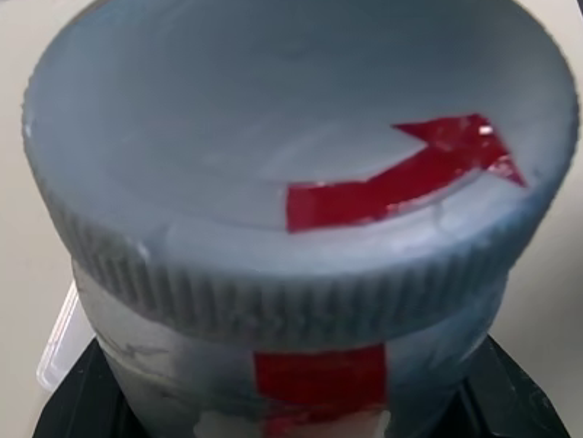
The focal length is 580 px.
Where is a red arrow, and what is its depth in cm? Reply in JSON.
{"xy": [400, 182], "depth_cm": 5.1}
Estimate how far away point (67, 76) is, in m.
0.063
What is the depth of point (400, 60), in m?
0.061
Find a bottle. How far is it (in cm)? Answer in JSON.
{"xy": [284, 412], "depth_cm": 6.5}
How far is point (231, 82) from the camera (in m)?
0.061
